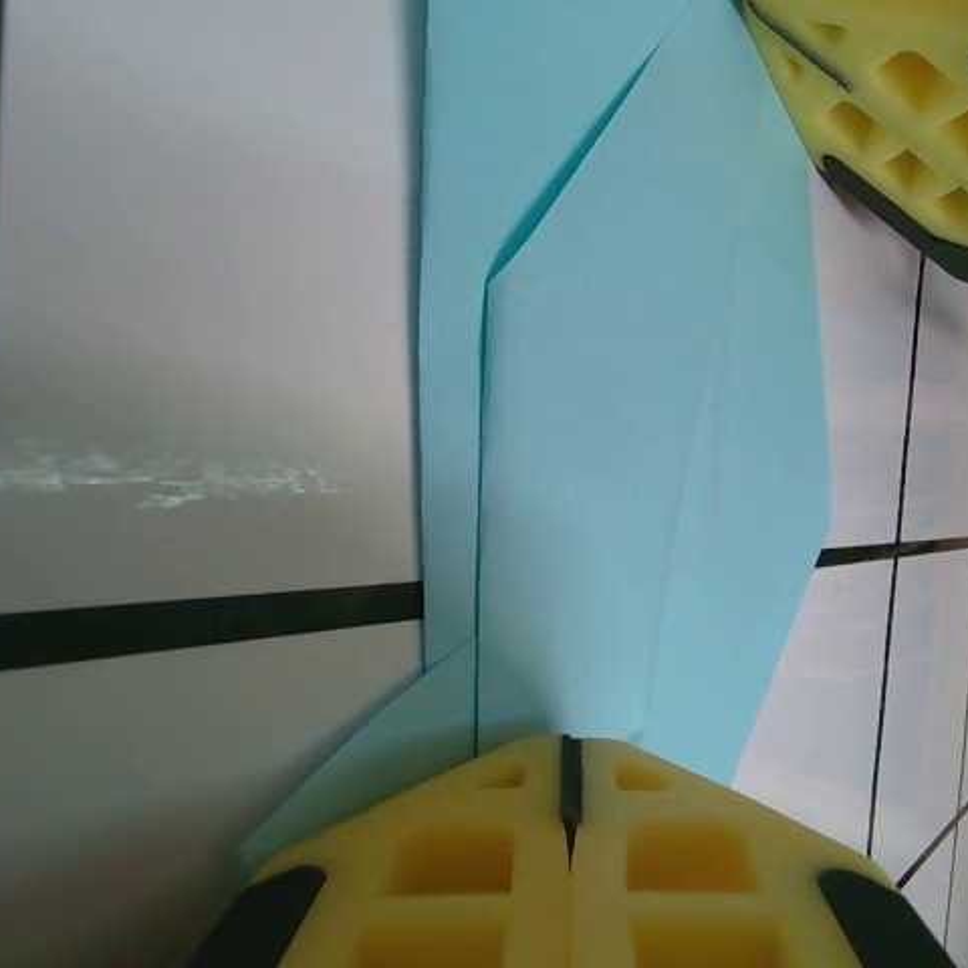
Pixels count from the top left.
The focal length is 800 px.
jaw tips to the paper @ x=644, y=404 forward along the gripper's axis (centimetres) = 3.6
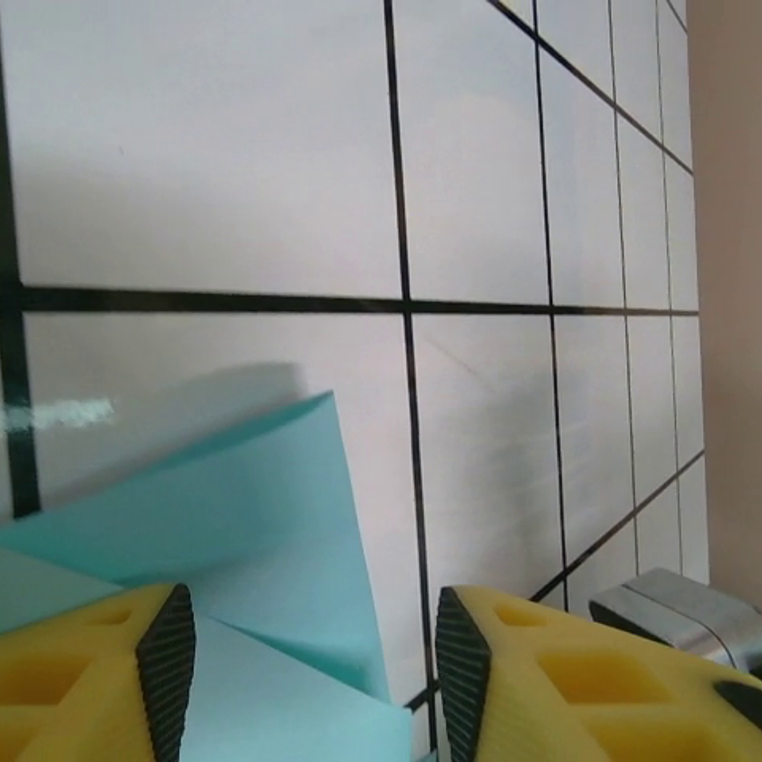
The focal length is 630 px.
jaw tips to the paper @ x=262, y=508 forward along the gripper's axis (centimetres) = 2.8
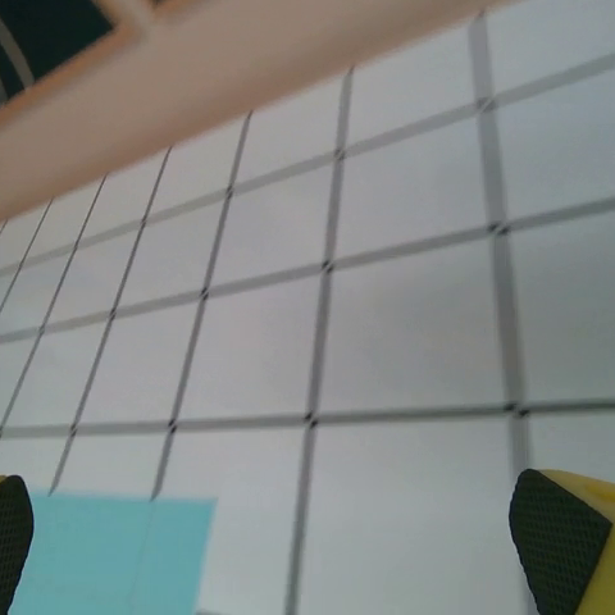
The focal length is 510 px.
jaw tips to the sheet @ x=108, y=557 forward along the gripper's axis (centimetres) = 13.5
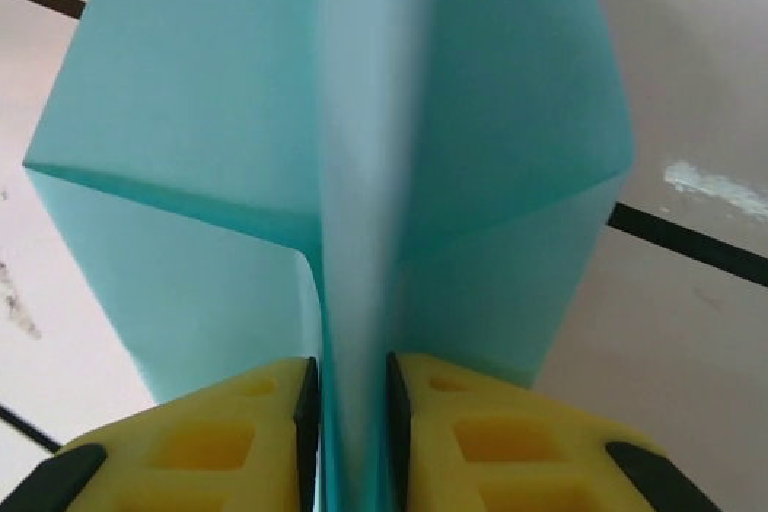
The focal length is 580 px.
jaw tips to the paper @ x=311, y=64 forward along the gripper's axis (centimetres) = 3.2
